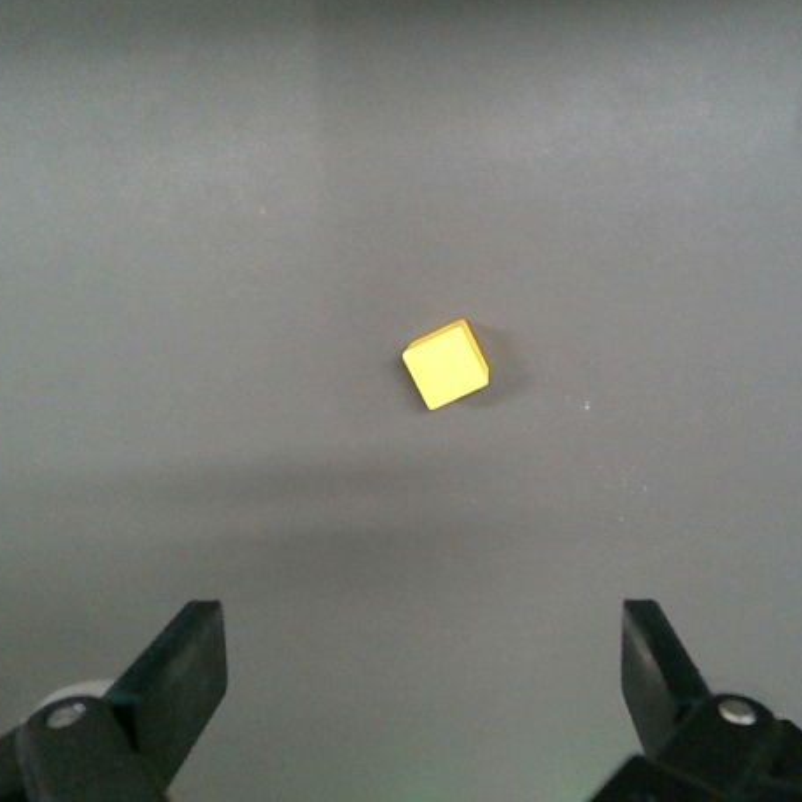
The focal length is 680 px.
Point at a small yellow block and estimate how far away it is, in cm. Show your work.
Location: (447, 365)
Edge pixels: (413, 381), (481, 349)
Apparent span = √((481 - 413)² + (381 - 349)²) = 75 px
Physical span ≈ 5.7 cm
Distance from the camera = focal length · physical span / apparent span = 680 · 5.7 / 75 = 51.7 cm
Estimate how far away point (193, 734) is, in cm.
13.2
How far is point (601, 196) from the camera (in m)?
0.528
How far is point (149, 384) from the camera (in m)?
0.583
